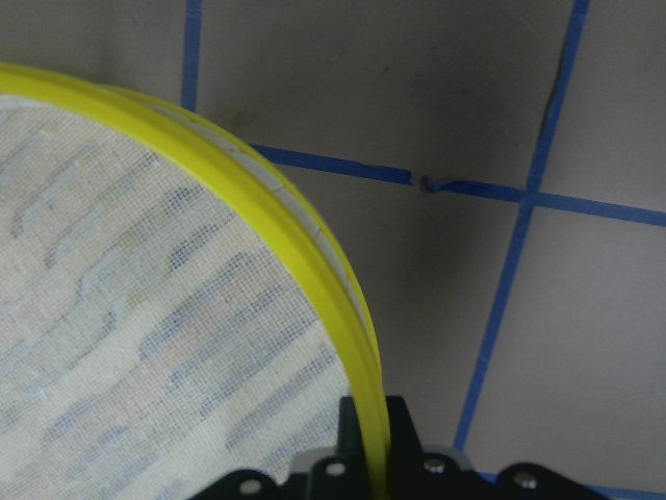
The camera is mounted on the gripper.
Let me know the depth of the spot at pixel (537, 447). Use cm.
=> 40.0 centimeters
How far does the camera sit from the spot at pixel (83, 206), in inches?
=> 6.3 inches
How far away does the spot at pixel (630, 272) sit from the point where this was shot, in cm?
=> 35.3 centimeters
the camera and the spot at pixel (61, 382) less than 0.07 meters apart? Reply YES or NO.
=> NO
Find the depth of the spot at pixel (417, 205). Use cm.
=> 33.7 centimeters
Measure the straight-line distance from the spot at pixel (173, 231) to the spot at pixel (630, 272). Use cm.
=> 33.3 centimeters
